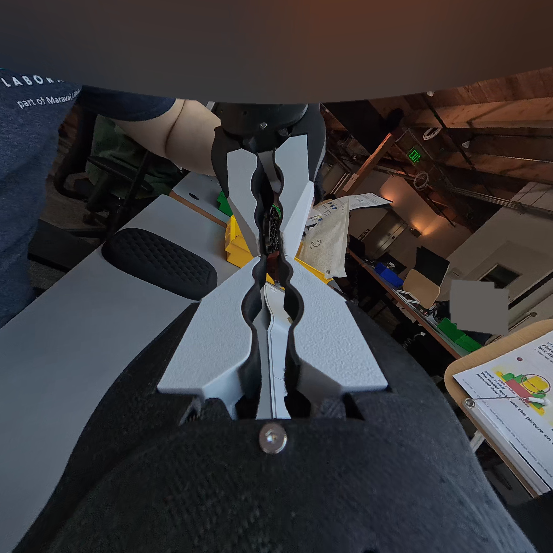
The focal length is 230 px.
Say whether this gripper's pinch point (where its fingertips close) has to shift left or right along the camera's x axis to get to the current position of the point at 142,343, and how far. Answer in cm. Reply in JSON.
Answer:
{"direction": "left", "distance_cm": 15.7}

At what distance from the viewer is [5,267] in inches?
7.87

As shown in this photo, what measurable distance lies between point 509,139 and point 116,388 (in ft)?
18.783

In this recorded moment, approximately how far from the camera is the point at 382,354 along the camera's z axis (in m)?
0.073

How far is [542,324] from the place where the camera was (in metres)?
0.400

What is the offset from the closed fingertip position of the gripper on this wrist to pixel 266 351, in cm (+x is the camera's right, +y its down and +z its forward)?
(-1.5, 14.2, 24.6)

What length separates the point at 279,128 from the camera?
17.9 cm

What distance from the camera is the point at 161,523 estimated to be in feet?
0.130

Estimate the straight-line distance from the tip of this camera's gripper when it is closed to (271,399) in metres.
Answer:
0.250

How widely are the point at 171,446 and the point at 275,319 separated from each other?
16.82 inches

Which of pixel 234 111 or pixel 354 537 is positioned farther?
pixel 234 111

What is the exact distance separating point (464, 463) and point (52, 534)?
0.263ft

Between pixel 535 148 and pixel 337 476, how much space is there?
18.478 ft

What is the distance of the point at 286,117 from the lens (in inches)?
6.94

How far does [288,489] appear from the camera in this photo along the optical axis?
43 mm

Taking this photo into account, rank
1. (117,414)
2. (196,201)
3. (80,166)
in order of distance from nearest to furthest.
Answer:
(117,414)
(196,201)
(80,166)

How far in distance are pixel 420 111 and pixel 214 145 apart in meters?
6.126

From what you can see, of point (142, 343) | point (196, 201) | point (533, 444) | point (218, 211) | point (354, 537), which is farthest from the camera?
point (218, 211)

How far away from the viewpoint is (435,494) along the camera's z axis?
0.042 metres

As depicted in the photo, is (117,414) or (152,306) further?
(152,306)

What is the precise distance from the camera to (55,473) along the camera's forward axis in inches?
6.33

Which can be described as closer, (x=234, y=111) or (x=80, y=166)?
(x=234, y=111)

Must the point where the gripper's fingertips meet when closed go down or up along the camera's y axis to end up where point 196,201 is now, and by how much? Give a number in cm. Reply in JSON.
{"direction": "up", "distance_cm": 23.1}

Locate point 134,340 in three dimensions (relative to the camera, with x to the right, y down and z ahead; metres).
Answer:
(-0.166, 0.074, 0.271)

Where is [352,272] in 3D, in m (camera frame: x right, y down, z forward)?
(0.893, -0.046, 2.720)

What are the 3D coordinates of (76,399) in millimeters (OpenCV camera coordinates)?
(-171, 105, 198)

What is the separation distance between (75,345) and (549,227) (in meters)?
5.880
